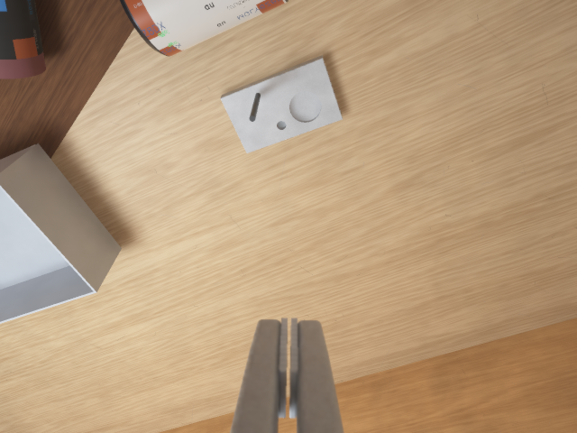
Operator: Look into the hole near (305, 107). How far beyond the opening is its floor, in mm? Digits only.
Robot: 4
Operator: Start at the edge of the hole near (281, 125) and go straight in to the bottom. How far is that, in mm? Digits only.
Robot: 5
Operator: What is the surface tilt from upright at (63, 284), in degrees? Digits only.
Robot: 0
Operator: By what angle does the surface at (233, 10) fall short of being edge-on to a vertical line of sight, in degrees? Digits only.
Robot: 47
